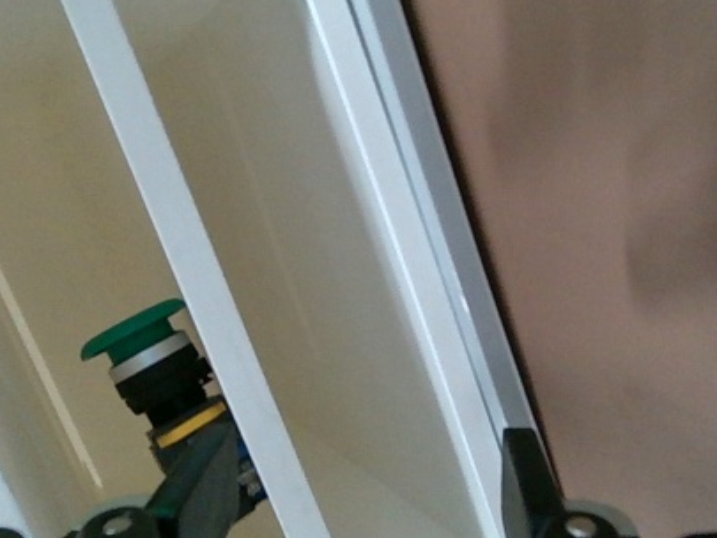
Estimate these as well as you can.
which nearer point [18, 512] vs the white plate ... Not found
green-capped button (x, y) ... [135, 337]
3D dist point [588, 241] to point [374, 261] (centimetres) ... 9
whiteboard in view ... N
